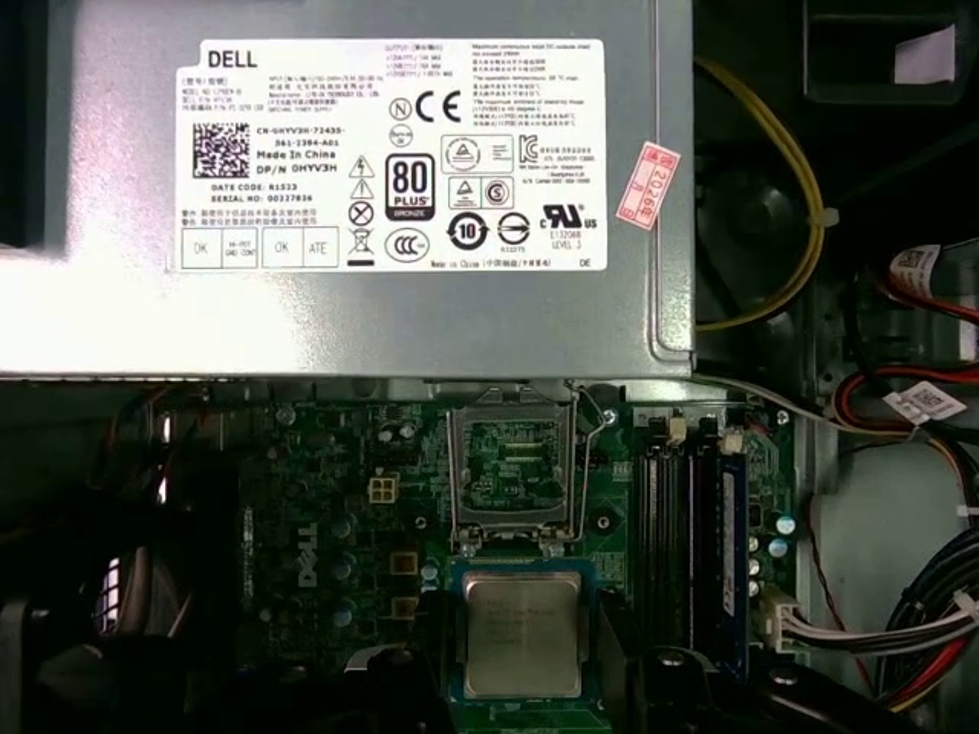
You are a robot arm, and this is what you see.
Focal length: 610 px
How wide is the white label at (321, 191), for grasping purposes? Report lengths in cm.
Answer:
Maybe 4.2 cm.
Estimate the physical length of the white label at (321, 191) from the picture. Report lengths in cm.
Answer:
I'd guess 7.8 cm.
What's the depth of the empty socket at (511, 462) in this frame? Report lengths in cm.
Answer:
Roughly 25.1 cm from the viewpoint.
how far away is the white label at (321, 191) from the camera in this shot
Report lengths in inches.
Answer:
Close to 4.3 in.
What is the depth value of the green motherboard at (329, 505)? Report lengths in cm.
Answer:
It's roughly 25.0 cm from the lens.
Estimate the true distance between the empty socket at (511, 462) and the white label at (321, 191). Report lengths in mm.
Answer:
Estimated: 163 mm.
